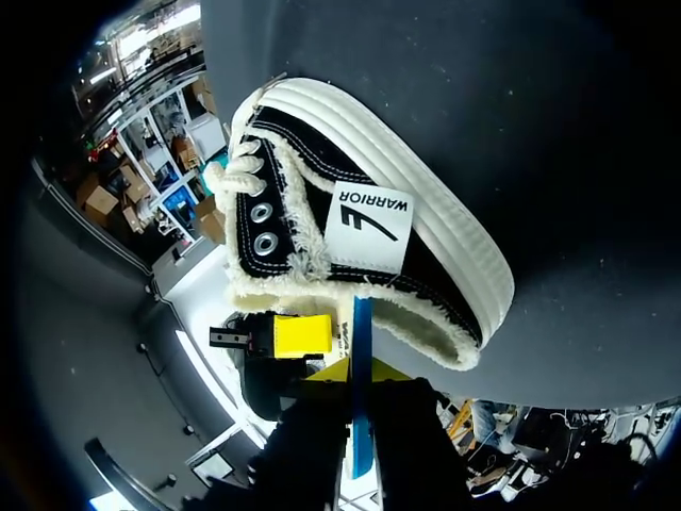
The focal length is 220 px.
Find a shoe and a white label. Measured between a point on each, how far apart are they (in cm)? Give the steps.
Shoe: pixel (303, 138), depth ~ 10.2 cm
White label: pixel (367, 233), depth ~ 8.5 cm
Difference across the image ~ 6.4 cm
Depth difference = 10.2 - 8.5 = 1.7 cm
Straight-line distance = sqrt(difference across the image**2 + depth difference**2) = sqrt(6.4**2 + 1.7**2) = 6.6 cm
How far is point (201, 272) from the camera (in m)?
2.990
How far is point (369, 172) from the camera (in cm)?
9.2
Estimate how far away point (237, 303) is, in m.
0.105
